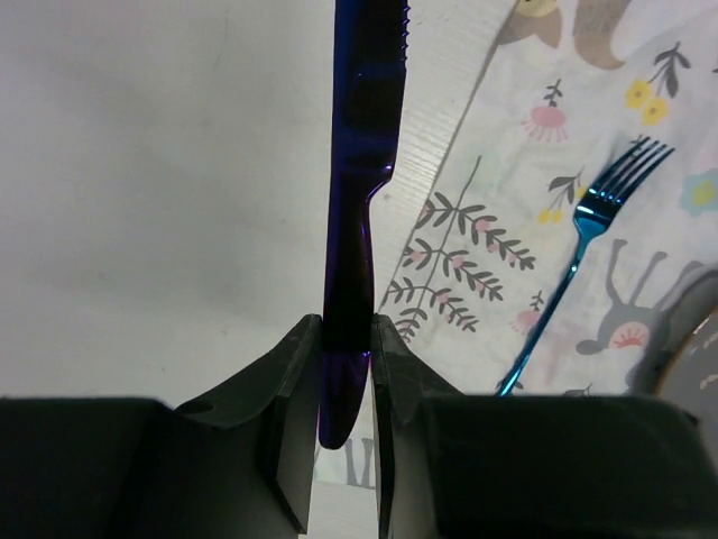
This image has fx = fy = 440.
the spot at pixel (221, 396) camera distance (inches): 3.1
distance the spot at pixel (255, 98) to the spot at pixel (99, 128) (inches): 3.0
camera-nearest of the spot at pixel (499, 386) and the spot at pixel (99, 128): spot at pixel (99, 128)
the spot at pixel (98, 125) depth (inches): 8.2
